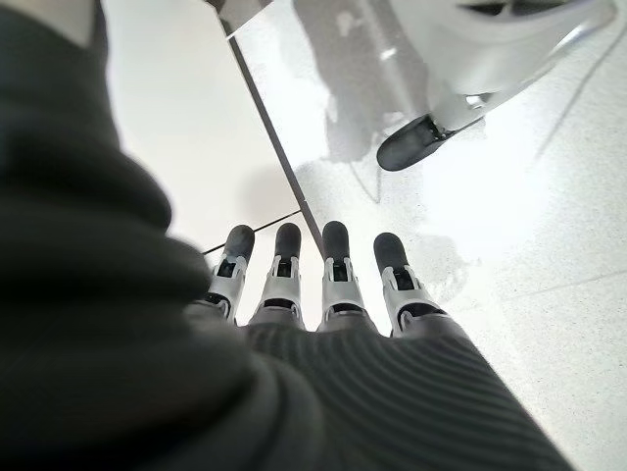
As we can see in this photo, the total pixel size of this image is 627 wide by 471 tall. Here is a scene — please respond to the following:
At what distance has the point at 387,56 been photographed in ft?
1.630

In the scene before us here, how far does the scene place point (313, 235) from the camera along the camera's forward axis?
548mm

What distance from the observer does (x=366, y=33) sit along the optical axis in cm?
50.0

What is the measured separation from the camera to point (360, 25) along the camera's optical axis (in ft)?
1.644

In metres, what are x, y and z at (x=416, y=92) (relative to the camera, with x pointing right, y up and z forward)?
(0.219, 0.243, 0.493)

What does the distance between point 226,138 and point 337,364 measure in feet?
1.325

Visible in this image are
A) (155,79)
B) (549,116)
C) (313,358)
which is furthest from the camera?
(549,116)

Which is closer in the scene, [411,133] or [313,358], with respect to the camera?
[313,358]

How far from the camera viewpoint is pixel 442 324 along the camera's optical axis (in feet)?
0.267

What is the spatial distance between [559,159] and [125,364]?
0.609m

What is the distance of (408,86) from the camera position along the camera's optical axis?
496 mm

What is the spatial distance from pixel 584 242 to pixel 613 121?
0.183 m

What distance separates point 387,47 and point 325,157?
20.6 centimetres

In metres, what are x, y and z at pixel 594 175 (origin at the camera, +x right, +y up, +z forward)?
(0.462, 0.092, 0.427)

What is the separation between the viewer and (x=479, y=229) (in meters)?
0.502

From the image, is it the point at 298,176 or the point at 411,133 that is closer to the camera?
the point at 411,133

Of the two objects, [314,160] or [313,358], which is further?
[314,160]

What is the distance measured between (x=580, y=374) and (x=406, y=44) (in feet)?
2.084

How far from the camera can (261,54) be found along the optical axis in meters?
0.570

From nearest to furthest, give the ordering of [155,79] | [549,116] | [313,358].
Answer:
1. [313,358]
2. [155,79]
3. [549,116]

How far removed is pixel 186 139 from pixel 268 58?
1.072 feet

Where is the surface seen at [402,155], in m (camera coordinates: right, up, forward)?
(0.195, 0.138, 0.495)

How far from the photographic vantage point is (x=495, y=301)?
0.514 m
